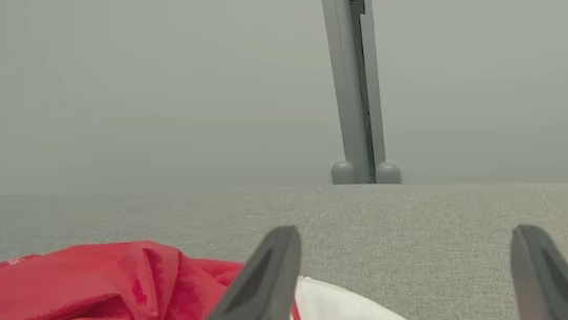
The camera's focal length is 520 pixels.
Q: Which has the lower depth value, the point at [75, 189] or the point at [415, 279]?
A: point at [415, 279]
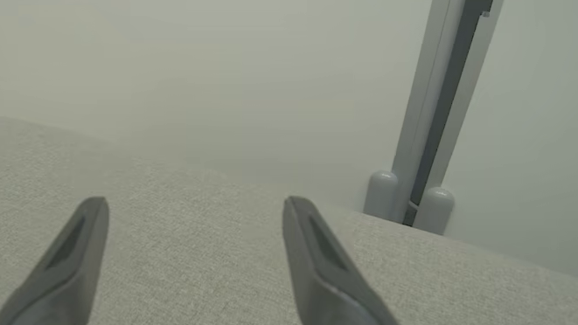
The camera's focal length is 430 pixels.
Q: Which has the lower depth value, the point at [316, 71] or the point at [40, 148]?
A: point at [40, 148]
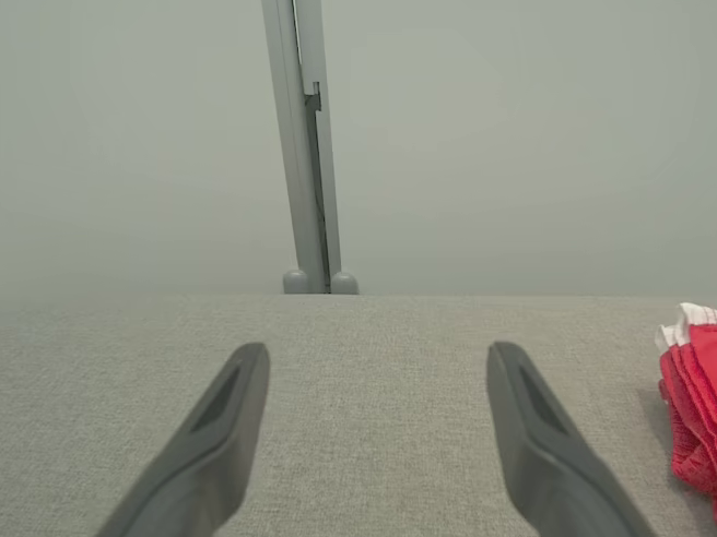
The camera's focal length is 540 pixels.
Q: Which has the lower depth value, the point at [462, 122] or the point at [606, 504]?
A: point at [606, 504]
